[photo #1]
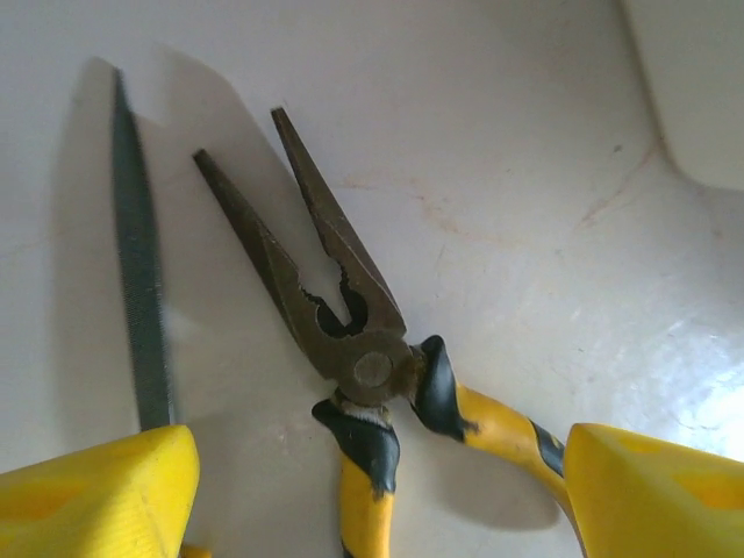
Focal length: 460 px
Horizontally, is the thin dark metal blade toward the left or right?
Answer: left
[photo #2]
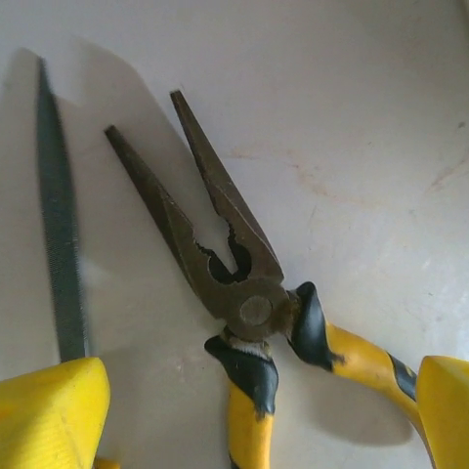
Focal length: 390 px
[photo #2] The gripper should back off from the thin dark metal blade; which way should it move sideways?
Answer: right
